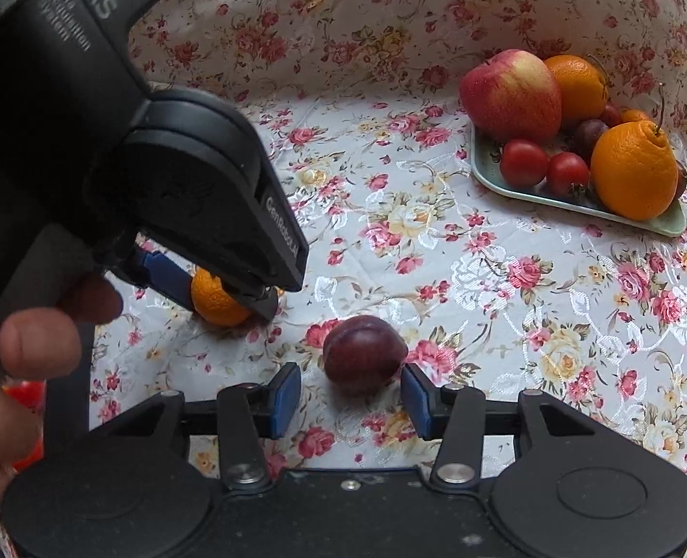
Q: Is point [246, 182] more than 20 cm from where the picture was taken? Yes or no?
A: no
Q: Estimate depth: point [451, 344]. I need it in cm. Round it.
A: 18 cm
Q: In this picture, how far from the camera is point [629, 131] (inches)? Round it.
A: 6 in
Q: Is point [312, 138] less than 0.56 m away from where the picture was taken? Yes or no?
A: yes
